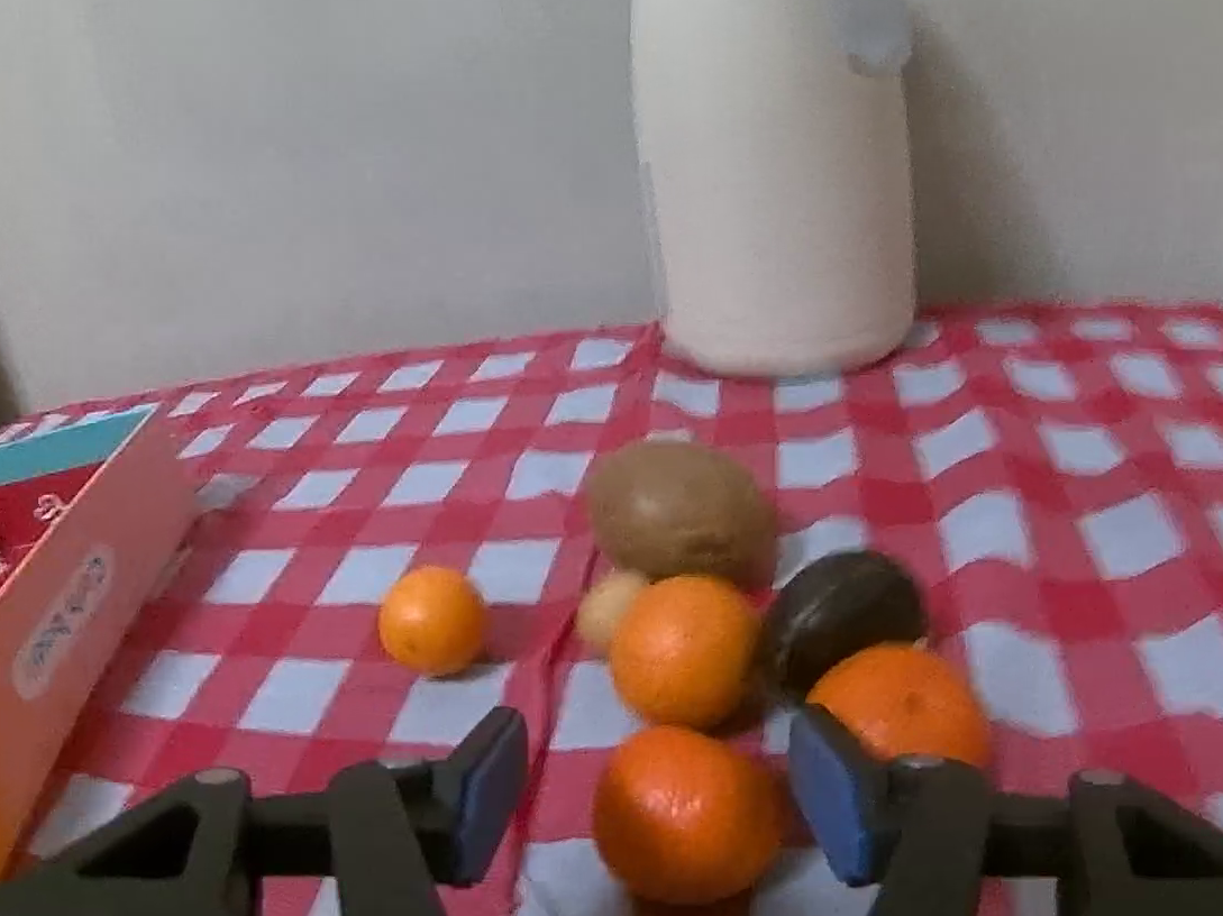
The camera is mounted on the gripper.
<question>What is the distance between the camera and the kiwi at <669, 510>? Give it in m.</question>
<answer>roughly 0.230 m</answer>
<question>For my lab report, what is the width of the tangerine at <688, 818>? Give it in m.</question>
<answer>roughly 0.038 m</answer>
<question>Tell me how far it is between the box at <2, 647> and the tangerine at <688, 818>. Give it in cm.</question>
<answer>roughly 21.4 cm</answer>
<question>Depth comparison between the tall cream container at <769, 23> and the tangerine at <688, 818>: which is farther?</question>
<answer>the tall cream container</answer>
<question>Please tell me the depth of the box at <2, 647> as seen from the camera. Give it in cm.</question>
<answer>roughly 19.8 cm</answer>
